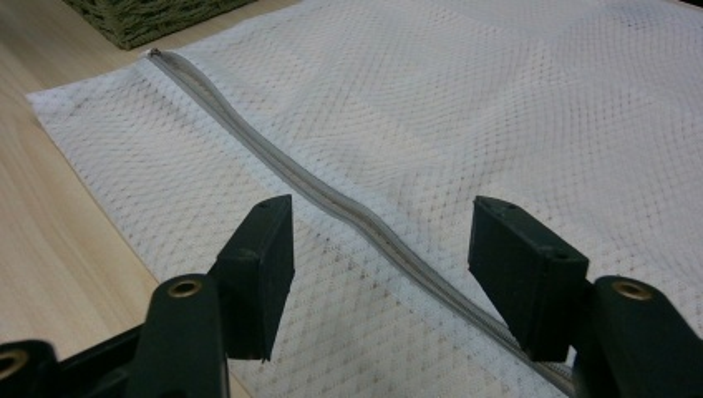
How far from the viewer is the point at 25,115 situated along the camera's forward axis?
22.0cm

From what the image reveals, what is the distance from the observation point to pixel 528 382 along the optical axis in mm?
140

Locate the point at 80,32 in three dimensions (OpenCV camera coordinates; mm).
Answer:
(-211, -130, 279)

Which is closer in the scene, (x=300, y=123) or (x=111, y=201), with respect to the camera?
(x=111, y=201)

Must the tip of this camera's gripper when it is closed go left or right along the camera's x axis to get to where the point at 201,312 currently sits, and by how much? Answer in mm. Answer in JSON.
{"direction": "left", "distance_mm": 34}

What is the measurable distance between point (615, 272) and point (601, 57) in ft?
0.69

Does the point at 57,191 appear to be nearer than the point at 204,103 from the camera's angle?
Yes

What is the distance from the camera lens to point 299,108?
233mm

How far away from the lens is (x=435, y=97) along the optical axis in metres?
0.25

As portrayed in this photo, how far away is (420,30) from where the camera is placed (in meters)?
0.30

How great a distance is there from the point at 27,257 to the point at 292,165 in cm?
13.0

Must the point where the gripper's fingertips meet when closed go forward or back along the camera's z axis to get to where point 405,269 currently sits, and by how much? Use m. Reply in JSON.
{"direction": "forward", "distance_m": 0.054}

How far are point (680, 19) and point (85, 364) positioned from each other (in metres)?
0.49

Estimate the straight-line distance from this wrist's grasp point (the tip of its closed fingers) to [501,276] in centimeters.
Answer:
4.0

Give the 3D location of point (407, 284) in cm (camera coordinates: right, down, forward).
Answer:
(2.5, 3.9, 16.2)

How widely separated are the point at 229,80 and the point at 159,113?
50 millimetres

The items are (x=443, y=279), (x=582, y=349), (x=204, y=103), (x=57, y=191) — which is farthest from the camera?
(x=204, y=103)

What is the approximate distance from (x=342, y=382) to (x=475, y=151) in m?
0.15

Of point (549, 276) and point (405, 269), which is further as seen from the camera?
point (405, 269)

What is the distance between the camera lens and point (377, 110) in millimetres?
236

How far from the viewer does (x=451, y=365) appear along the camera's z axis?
0.14 m

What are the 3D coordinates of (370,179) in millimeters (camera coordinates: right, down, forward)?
(11, -10, 197)

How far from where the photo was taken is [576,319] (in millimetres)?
71

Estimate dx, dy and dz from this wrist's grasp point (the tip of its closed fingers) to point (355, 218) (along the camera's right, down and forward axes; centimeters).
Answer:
(-0.6, 0.3, 6.9)

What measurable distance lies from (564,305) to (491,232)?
2.4cm

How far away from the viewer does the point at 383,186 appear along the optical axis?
194 mm

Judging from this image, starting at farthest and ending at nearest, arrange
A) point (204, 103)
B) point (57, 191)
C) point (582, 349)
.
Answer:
point (204, 103), point (57, 191), point (582, 349)
